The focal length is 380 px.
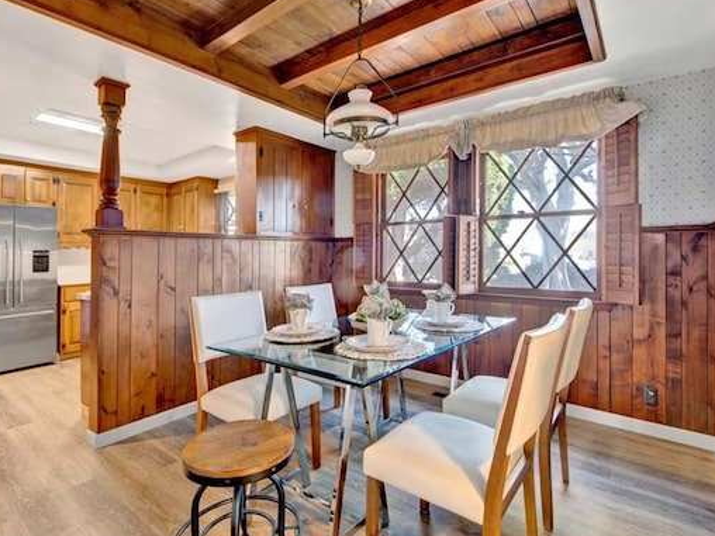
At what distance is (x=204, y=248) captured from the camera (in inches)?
116

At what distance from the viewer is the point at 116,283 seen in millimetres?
2401

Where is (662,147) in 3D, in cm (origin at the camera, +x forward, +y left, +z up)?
(248, -192, 77)

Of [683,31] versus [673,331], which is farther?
[673,331]

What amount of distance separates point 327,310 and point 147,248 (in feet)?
4.38

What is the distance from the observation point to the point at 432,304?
2.42 metres

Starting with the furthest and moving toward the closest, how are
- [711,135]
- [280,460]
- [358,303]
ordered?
[358,303]
[711,135]
[280,460]

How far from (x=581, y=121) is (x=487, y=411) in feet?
6.64

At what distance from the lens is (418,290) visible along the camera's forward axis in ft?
11.6

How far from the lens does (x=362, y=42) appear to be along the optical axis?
2.21m

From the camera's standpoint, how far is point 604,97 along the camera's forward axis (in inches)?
99.5

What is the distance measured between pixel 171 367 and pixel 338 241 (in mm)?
2095

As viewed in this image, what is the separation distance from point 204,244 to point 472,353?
7.66 feet

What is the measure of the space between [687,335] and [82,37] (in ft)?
12.5

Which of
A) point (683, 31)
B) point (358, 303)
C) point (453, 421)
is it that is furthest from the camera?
point (358, 303)

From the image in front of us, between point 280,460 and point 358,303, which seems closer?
point 280,460

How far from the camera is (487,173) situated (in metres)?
3.26

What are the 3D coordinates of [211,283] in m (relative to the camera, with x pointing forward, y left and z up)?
(2.99, 1.16, -0.12)

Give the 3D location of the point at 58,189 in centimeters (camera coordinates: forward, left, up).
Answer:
(439, 354, 93)

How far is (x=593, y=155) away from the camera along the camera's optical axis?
2.78m

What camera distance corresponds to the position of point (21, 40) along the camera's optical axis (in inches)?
74.1

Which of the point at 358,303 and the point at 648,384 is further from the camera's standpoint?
the point at 358,303

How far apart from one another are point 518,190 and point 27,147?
4.99 meters
